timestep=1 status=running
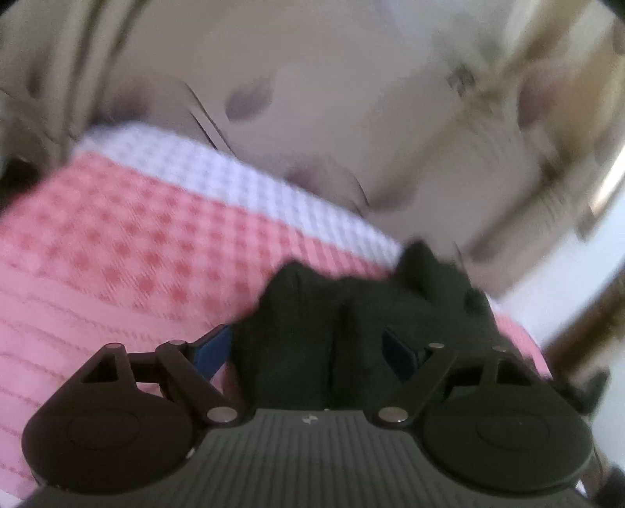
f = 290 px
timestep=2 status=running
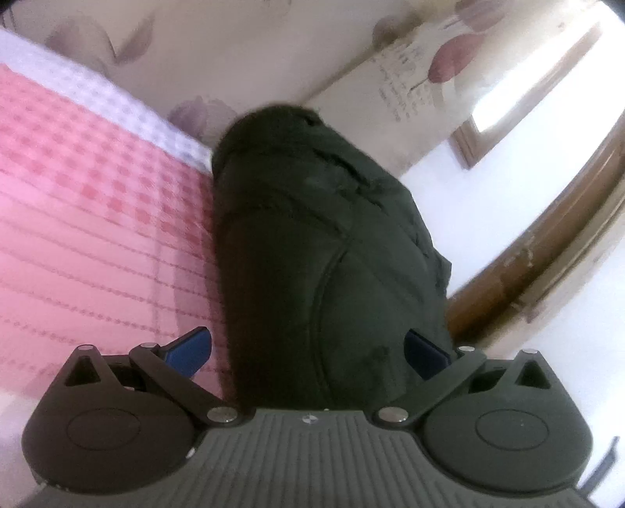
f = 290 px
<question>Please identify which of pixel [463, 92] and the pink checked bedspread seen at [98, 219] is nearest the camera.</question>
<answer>pink checked bedspread seen at [98, 219]</answer>
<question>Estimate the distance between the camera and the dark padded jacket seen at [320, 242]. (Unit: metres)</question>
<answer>0.196</answer>
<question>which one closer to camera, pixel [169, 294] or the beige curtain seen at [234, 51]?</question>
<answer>pixel [169, 294]</answer>
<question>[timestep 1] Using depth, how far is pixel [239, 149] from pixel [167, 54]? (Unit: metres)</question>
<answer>0.170</answer>
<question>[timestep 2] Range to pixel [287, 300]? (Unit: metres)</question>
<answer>0.169</answer>
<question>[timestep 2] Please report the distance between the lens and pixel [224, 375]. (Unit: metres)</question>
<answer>0.179</answer>
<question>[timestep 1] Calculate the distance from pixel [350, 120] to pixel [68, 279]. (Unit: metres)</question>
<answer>0.362</answer>
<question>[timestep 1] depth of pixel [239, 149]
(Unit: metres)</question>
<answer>0.374</answer>
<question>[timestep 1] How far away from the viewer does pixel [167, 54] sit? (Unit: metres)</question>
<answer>0.240</answer>
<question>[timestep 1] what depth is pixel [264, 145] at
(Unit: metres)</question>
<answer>0.375</answer>
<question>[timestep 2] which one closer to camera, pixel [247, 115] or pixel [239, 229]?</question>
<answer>pixel [239, 229]</answer>
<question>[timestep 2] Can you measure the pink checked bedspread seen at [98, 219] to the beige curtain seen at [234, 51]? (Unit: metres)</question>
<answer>0.274</answer>
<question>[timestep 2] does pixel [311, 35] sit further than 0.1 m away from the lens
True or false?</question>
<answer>true</answer>
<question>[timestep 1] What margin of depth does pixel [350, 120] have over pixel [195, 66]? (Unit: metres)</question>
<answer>0.088</answer>
